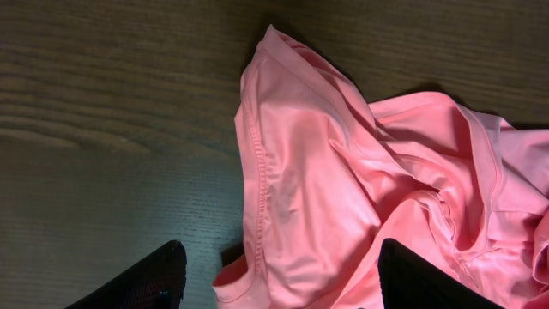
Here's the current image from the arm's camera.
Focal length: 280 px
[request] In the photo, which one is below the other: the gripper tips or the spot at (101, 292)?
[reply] the spot at (101, 292)
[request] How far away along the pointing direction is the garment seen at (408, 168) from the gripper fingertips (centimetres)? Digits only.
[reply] 14.7
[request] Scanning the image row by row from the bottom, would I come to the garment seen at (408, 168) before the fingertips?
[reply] no
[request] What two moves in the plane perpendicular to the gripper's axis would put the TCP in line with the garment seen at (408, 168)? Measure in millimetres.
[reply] 119 right, 48 down
